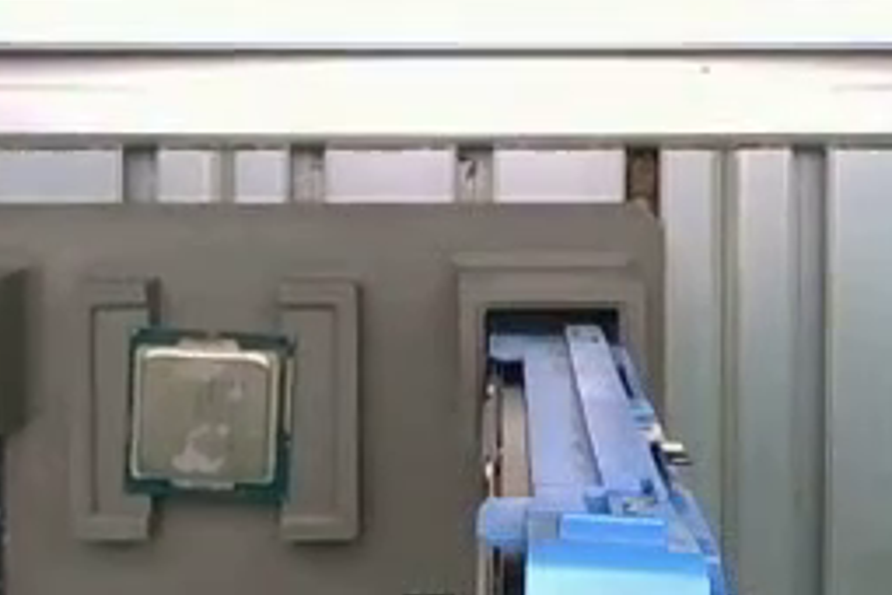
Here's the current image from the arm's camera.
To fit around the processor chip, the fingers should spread 35 millimetres.
